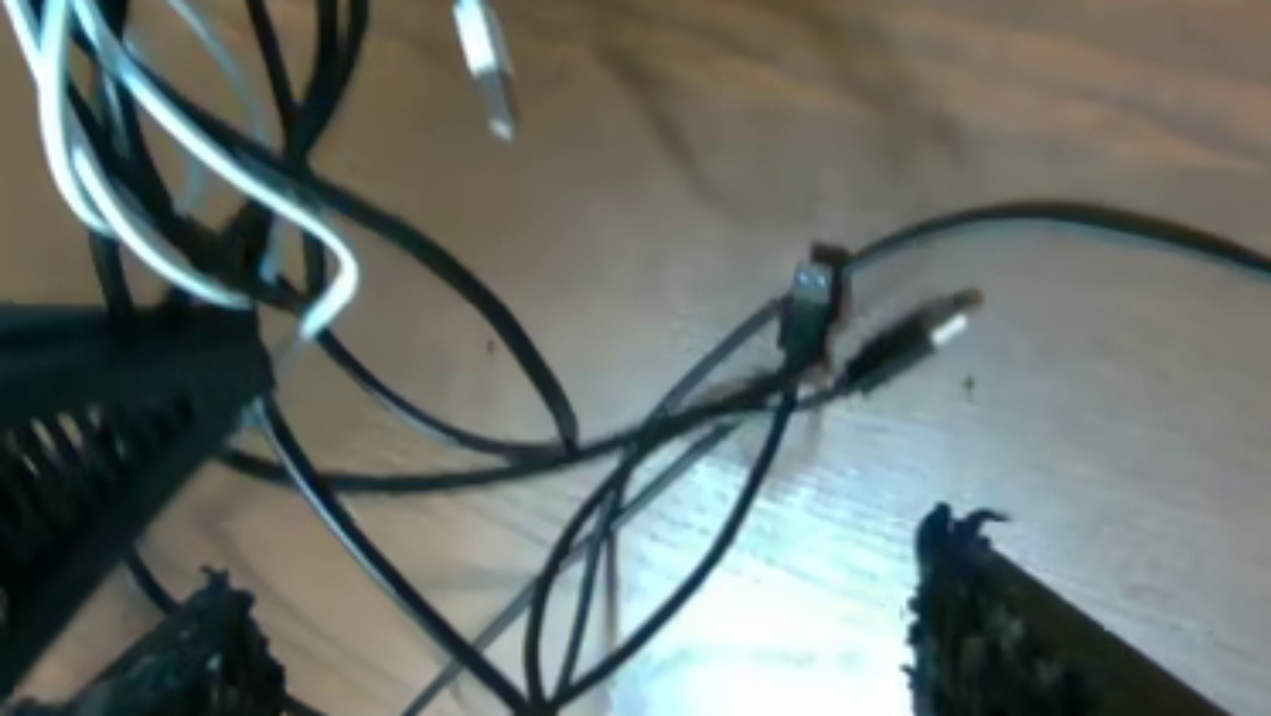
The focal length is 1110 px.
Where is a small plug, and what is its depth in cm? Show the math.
Pixel: (904, 346)
Opposite edges: (838, 384), (980, 296)
Span in the image = √((980 − 838)² + (384 − 296)²) = 167 px
Physical span ≈ 5.3 cm
Depth = focal length × physical span ÷ span in the image = 1110 × 5.3 ÷ 167 = 35.2 cm
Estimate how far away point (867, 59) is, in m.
0.35
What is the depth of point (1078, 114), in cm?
32.6
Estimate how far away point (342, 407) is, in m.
0.47
